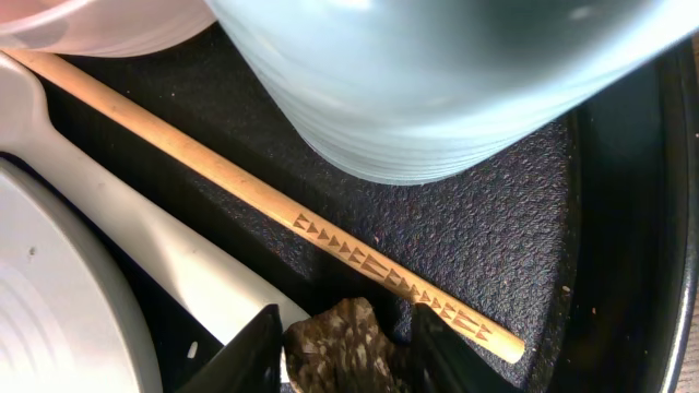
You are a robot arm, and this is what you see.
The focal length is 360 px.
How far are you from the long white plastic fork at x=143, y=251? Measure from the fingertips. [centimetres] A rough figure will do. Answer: 6cm.
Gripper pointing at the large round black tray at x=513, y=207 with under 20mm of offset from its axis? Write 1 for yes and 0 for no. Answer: 0
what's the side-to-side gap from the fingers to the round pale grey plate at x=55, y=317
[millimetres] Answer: Left 95mm.
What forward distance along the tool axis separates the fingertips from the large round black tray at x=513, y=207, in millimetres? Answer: 19mm.
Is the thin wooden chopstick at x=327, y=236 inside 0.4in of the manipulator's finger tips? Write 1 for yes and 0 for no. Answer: 0
